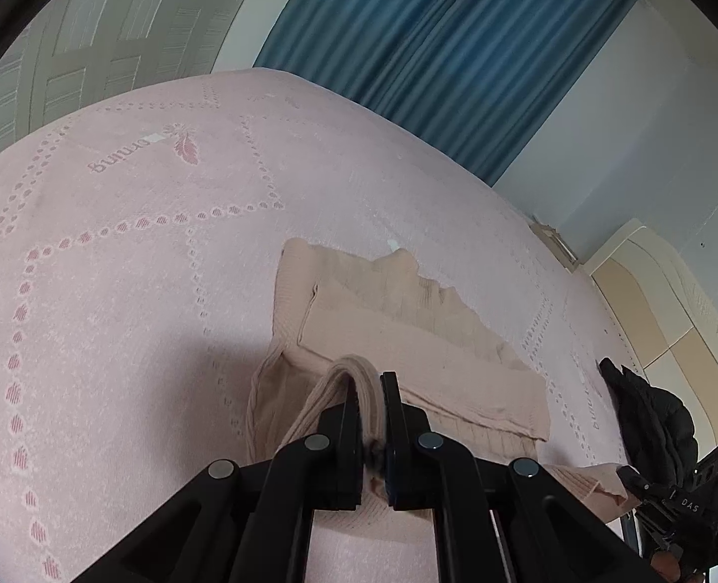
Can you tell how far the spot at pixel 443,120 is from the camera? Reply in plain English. The camera sees the spot at pixel 443,120 at a depth of 1.842 m.
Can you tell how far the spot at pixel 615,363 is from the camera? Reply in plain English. The camera sees the spot at pixel 615,363 at a depth of 0.852 m.
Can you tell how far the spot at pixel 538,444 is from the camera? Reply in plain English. The camera sees the spot at pixel 538,444 at a depth of 0.354 m.
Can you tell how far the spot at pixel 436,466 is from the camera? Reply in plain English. The camera sees the spot at pixel 436,466 at a depth of 0.067 m.
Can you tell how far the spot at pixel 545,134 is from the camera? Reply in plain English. The camera sees the spot at pixel 545,134 at a depth of 1.691 m.
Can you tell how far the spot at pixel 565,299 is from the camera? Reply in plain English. The camera sees the spot at pixel 565,299 at a depth of 0.931 m.
